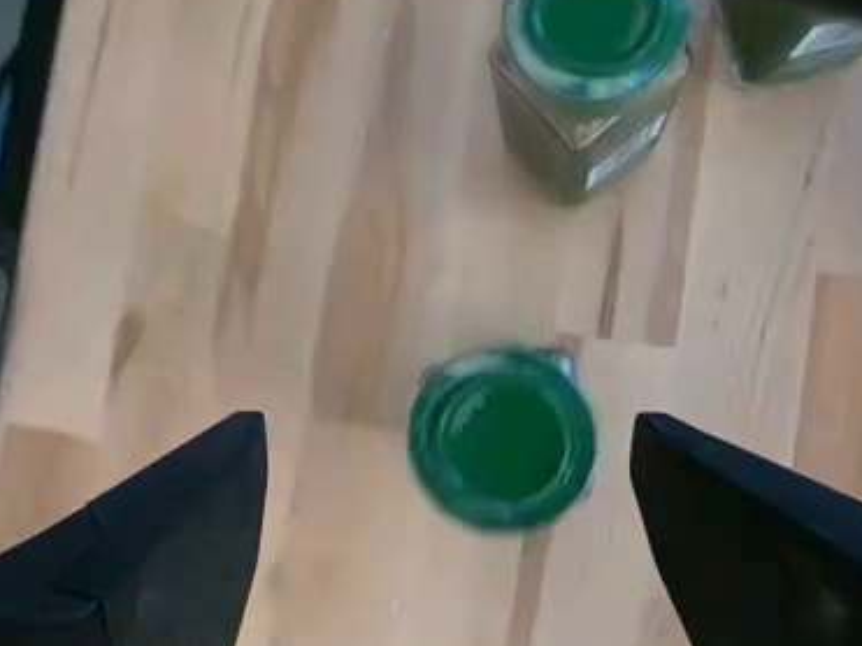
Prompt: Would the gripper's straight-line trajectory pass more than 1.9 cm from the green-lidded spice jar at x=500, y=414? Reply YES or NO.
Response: YES

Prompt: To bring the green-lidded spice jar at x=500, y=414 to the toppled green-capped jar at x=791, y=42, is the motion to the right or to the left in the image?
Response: right

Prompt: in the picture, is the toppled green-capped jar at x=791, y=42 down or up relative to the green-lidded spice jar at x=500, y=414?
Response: up

